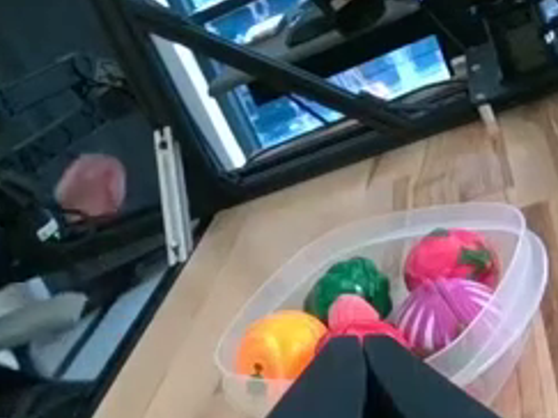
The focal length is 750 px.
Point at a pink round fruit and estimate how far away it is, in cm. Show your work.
Pixel: (453, 256)
Endpoints: (407, 261), (496, 258)
Size in pixels = √((496 - 407)² + (261 - 258)²) = 89 px
Real size ≈ 4.9 cm
Depth = focal length × real size / size in pixels = 750 × 4.9 / 89 = 41.3 cm
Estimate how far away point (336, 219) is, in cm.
65.1
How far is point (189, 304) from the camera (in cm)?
62.1
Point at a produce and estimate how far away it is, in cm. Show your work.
Pixel: (279, 341)
Endpoints: (261, 378), (296, 313)
Size in pixels = √((296 - 261)² + (378 - 313)²) = 74 px
Real size ≈ 3.9 cm
Depth = focal length × real size / size in pixels = 750 × 3.9 / 74 = 39.5 cm
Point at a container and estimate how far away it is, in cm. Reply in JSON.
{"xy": [478, 359], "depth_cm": 33.4}
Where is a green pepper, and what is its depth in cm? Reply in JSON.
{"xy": [357, 279], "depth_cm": 41.6}
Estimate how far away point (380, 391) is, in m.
0.09
